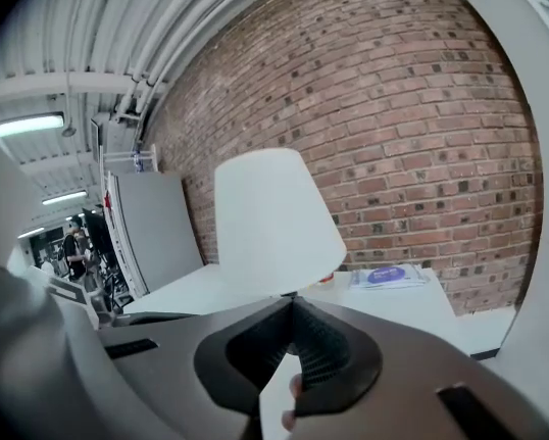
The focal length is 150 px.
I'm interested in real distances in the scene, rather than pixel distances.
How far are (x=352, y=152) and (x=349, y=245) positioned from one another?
0.386 m

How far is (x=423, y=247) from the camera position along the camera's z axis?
0.432 m

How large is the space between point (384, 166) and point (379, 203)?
14.1 cm

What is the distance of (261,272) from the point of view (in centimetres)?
17.3

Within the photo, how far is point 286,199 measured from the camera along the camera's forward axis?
0.178 m

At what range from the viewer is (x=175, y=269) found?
1.066 metres

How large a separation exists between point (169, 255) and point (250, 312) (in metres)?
1.261

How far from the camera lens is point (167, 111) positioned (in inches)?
51.08

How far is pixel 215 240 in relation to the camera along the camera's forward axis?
3.885 feet

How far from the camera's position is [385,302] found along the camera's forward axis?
0.296m

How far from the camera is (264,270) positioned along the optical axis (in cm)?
17.2

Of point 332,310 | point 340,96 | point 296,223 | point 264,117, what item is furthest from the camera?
point 264,117

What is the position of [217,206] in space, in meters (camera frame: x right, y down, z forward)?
(-0.080, -0.019, 0.215)

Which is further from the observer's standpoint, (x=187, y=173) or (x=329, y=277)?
(x=187, y=173)

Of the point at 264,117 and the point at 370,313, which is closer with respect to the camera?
the point at 370,313

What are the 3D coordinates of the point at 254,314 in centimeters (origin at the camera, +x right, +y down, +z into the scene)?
(-1.2, 5.4, 8.1)

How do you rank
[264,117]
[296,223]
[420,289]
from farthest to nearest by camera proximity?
[264,117] > [420,289] > [296,223]

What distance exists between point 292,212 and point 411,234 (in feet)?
1.885

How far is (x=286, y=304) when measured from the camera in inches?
3.76

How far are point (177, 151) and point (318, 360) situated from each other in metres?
1.691

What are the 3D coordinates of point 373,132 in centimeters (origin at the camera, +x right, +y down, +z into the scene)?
(36.0, -33.0, 45.7)

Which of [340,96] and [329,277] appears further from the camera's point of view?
[340,96]

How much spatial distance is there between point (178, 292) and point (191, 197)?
2.722 feet
